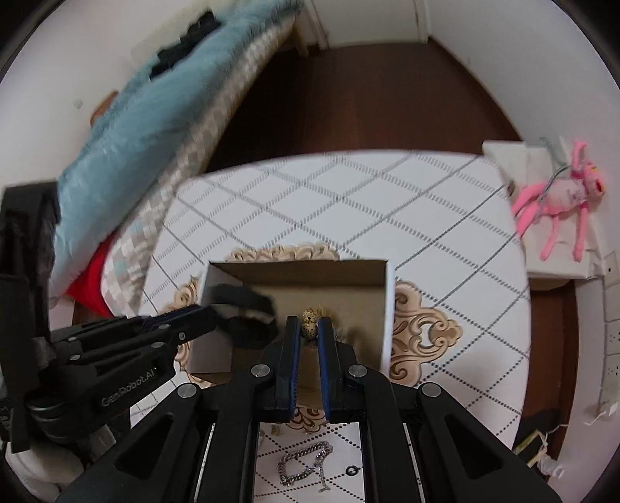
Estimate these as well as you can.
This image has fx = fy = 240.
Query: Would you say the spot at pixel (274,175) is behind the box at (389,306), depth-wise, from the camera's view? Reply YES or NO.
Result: YES
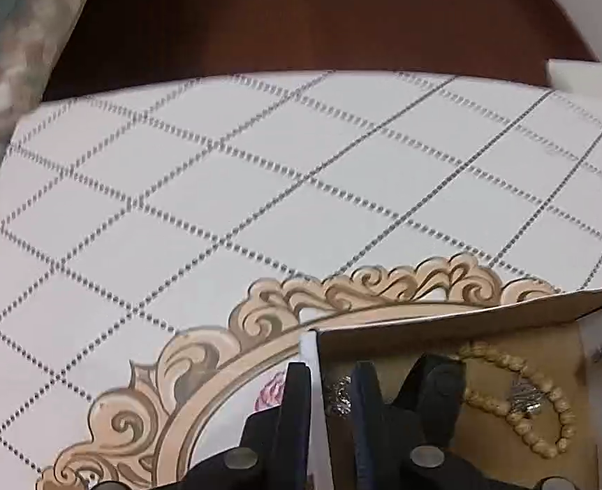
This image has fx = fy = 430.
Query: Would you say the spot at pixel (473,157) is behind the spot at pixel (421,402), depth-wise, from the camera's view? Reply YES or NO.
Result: YES
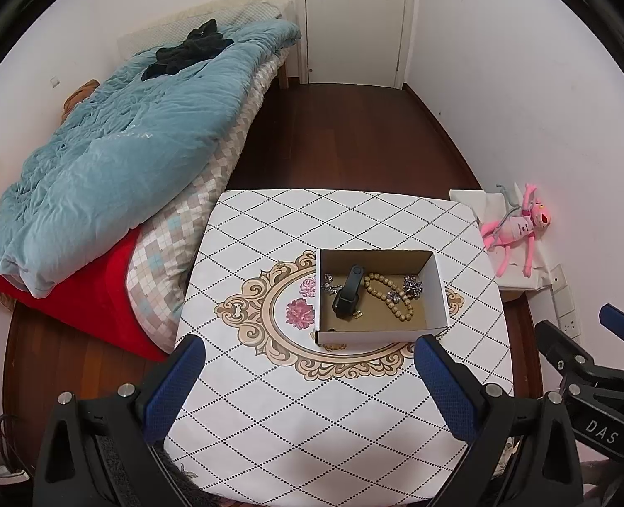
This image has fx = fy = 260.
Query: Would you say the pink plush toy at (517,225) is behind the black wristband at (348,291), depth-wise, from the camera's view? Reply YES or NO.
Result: YES
